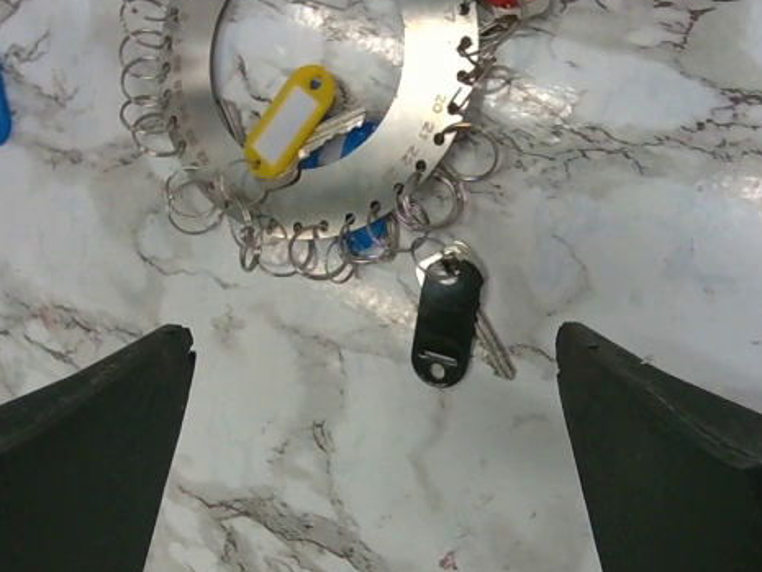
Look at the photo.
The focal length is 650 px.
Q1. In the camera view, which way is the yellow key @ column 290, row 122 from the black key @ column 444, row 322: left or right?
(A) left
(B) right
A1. (A) left

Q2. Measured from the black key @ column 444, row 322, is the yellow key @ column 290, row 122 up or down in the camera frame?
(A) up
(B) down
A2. (A) up

